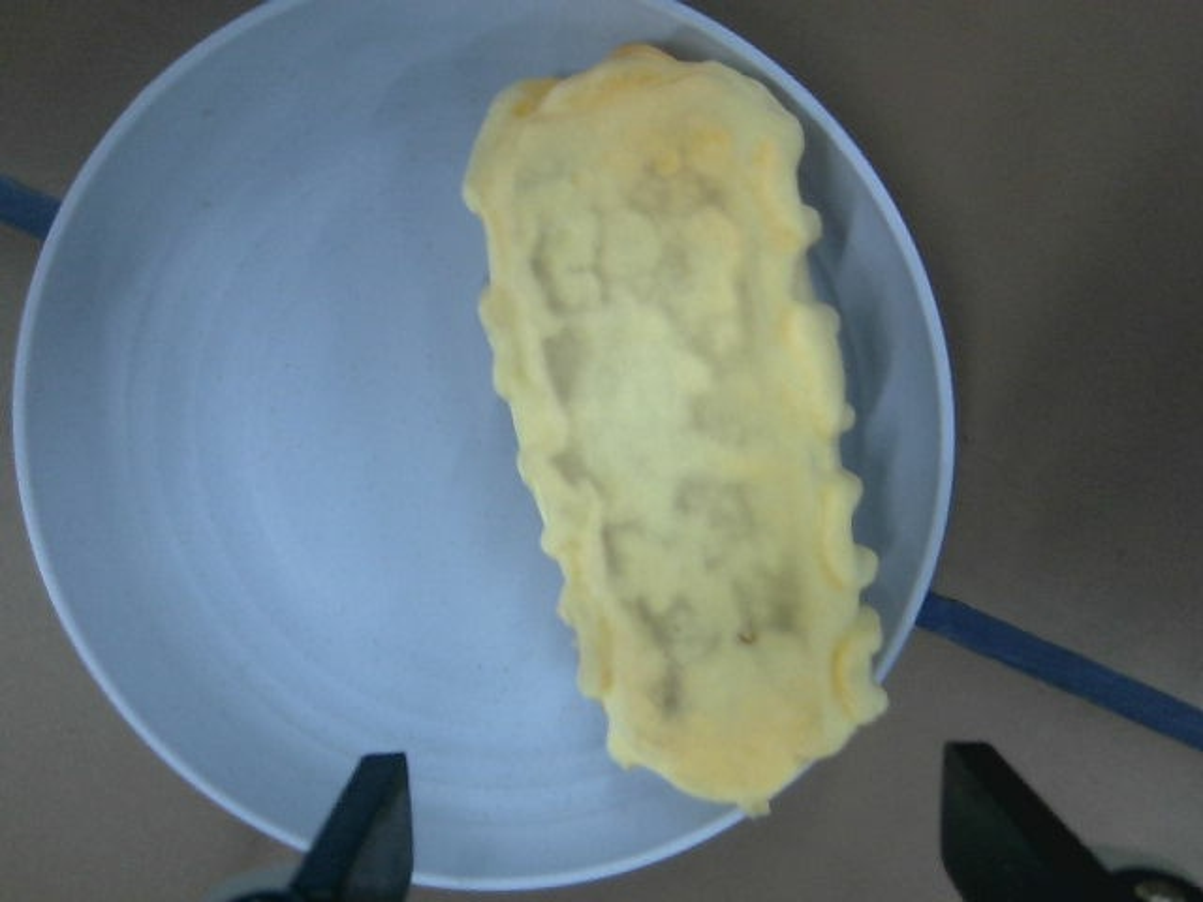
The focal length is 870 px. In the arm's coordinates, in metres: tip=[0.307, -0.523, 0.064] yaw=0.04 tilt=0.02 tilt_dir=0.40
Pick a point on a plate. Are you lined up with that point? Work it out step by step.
Plate: pixel (282, 517)
Where the gripper would land: (663, 731)
Offset right in the image ~ -0.088 m
Offset up in the image ~ 0.038 m
Image right, in the arm's axes = (cos(yaw), sin(yaw)) = (cos(0.04), sin(0.04)) = (0.999, 0.040)
Image up, in the arm's axes = (-sin(yaw), cos(yaw)) = (-0.040, 0.999)
Move = offset right * image right + offset up * image up = -0.088 * (0.999, 0.040) + 0.038 * (-0.040, 0.999) = (-0.089, 0.034) m
Goal = tip + move = (0.307, -0.523) + (-0.089, 0.034) = (0.218, -0.489) m
Length of the move = sqrt((-0.089)**2 + 0.034**2) = 0.095 m
Lined up (within 0.02 m)? 0.095 >= 0.02, so no
